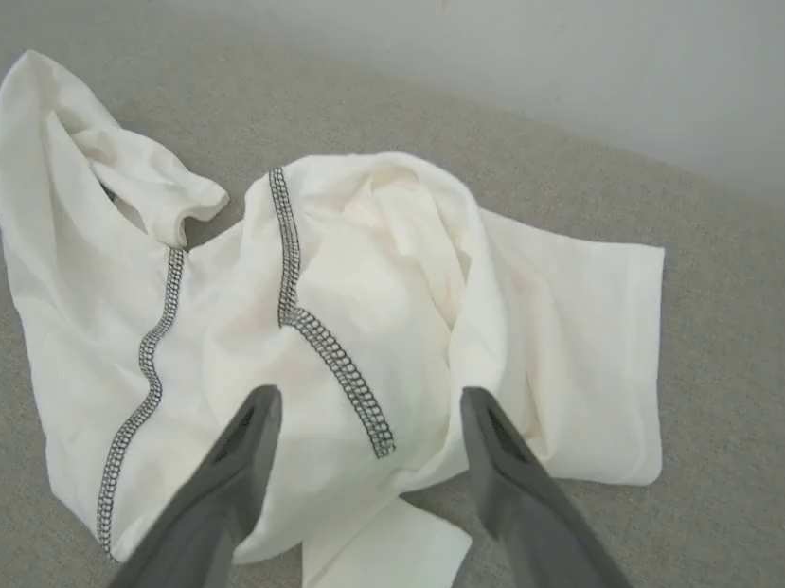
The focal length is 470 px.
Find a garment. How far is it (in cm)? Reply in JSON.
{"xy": [338, 313], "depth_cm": 17.9}
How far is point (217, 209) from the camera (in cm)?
28.5
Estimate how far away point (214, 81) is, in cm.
35.2
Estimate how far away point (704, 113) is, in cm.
37.6
